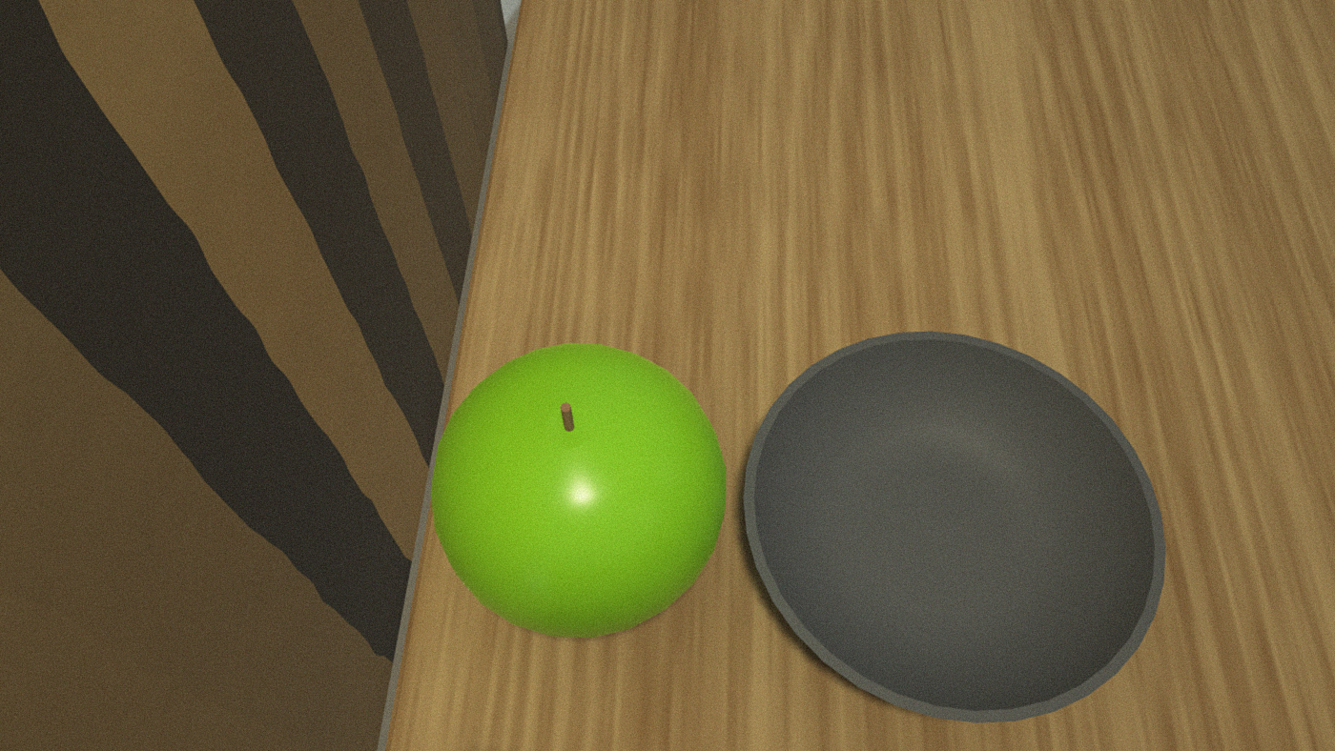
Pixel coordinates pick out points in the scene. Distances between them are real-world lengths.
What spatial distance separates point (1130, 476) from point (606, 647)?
0.527ft

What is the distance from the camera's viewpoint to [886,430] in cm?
31.4

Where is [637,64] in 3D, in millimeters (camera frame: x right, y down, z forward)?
(-13, -130, 407)

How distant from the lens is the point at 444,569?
0.298 meters

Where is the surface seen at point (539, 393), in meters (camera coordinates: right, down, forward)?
(-0.032, 0.004, 0.245)

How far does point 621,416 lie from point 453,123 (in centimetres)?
95.2

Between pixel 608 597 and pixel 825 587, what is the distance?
7.8cm

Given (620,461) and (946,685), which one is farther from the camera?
(946,685)

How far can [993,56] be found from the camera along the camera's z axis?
1.344 ft

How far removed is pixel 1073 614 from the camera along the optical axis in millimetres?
280

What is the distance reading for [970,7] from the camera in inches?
16.74

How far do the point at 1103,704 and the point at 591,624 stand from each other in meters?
0.150

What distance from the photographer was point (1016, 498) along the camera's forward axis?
305 millimetres

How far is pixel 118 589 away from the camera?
19.26 inches

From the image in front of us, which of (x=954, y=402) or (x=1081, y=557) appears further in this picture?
(x=954, y=402)

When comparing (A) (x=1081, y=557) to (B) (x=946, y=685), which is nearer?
(B) (x=946, y=685)

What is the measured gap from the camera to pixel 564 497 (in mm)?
232

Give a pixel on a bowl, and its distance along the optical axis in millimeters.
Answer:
(955, 527), 301 millimeters
